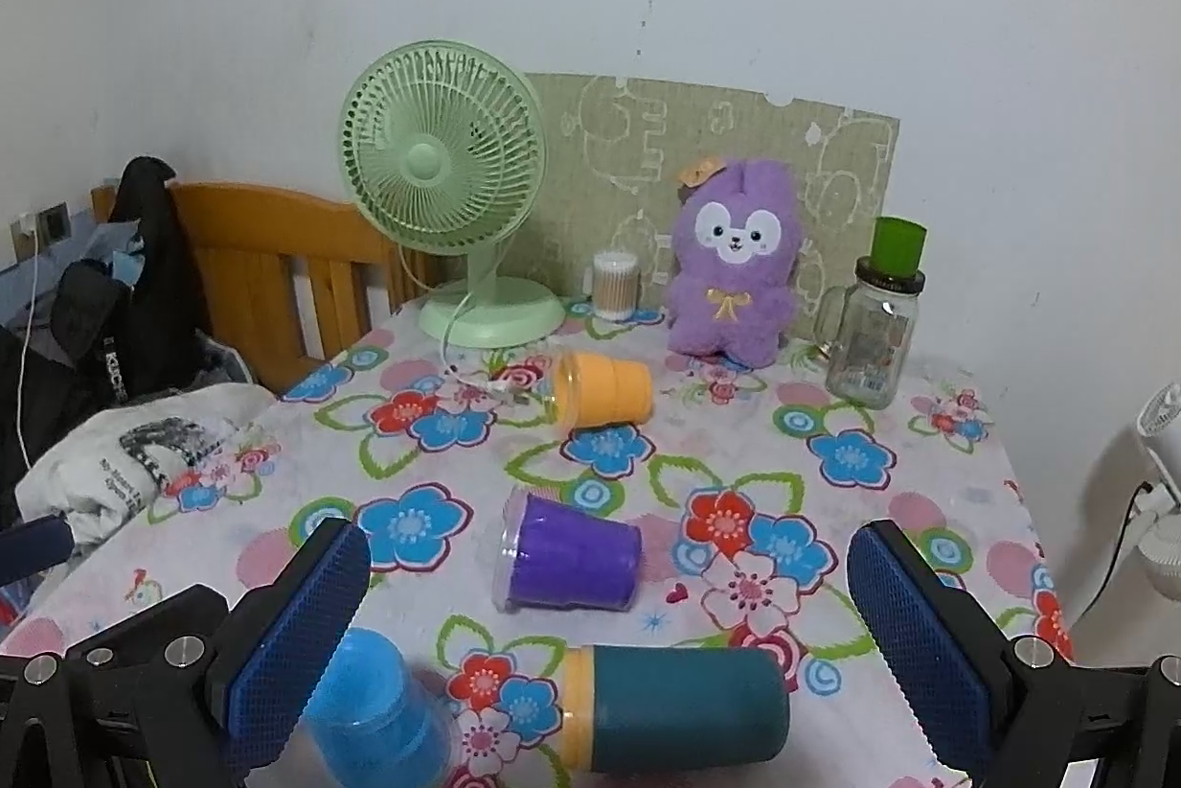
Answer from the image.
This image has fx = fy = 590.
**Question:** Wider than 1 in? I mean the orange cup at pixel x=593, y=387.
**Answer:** Yes.

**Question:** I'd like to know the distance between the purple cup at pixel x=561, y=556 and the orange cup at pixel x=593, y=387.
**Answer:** 7.3 in.

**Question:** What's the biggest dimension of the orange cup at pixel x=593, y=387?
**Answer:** 3.6 in.

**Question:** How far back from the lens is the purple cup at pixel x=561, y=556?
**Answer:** 12.4 in.

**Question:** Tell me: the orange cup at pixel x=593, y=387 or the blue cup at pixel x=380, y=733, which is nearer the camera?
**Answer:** The blue cup.

